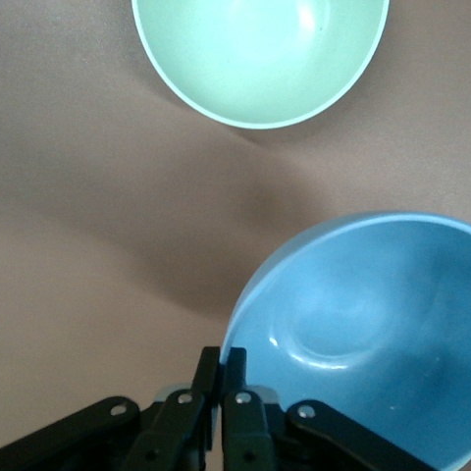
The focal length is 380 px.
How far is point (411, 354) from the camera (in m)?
0.19
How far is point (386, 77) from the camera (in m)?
0.26
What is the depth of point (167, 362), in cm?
31.5
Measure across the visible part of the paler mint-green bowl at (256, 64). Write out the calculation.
True size: about 11.5 cm
Opposite edges: (153, 64), (367, 64)
Size in pixels = 367 - 153 = 214 px
